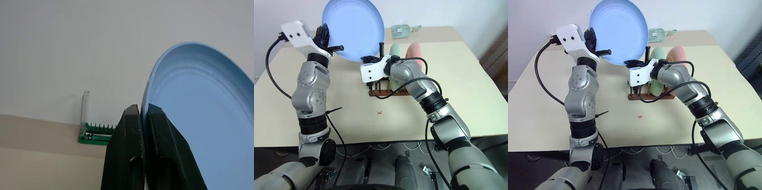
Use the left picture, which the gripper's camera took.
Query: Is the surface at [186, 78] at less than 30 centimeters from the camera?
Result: yes
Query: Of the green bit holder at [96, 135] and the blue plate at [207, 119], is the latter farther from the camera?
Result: no
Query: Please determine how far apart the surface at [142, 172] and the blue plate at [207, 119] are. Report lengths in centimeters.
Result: Roughly 12.5 centimeters in a straight line.
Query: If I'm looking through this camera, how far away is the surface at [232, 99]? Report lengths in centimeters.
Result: It's roughly 19.0 centimeters from the lens.
